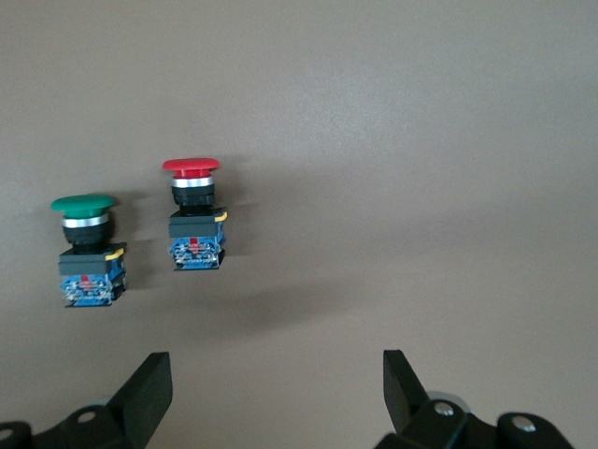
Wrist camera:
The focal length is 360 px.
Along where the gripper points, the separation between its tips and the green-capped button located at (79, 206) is 3.5 inches.
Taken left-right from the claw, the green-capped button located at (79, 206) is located 5.5 inches left.
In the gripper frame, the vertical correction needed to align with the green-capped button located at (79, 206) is 2.5 inches up.
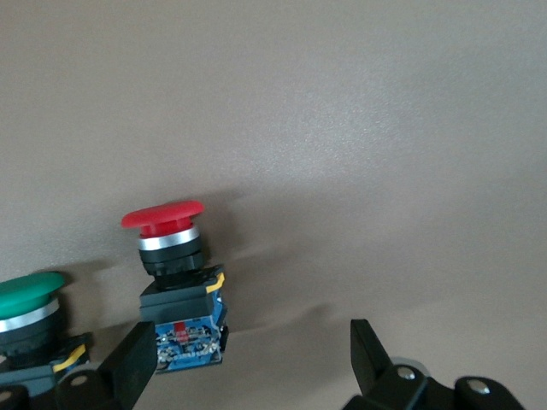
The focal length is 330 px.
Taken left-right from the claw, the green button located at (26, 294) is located 4.2 inches left.
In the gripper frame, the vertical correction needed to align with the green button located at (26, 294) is 0.7 inches up.
